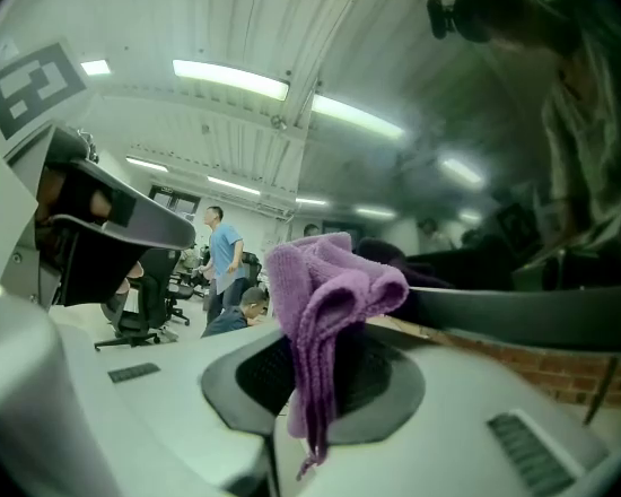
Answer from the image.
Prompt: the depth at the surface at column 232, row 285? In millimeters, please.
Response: approx. 1937 mm

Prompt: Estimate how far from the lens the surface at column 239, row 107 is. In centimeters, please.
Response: approx. 171.8 cm

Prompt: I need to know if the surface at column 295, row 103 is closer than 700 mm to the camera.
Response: no

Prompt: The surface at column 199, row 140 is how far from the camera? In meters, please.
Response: approx. 2.393 m

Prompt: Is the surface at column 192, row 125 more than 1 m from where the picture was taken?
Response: yes

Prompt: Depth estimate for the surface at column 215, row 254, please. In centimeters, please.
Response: approx. 194.1 cm

